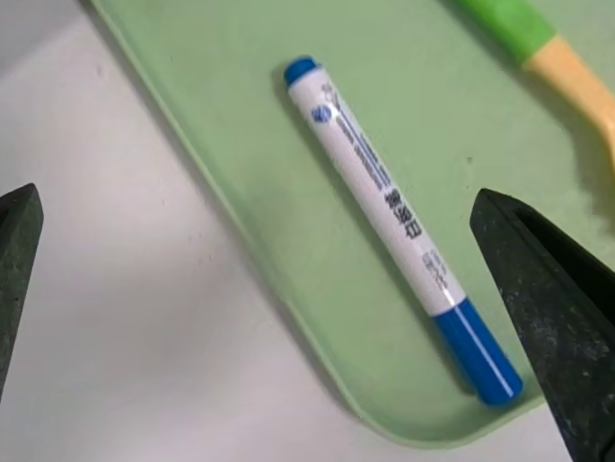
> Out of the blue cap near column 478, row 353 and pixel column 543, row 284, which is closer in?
pixel column 543, row 284
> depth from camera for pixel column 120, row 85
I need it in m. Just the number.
0.231
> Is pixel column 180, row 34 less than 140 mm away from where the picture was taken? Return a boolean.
False
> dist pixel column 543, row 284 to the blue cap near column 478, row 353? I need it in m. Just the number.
0.121
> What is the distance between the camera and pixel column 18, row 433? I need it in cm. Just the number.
23.3
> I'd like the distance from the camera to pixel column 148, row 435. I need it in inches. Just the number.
9.2
